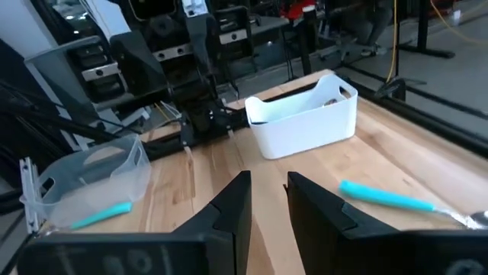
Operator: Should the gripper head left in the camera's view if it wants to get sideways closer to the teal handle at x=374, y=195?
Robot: No.
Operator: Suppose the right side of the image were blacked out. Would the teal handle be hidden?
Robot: Yes.
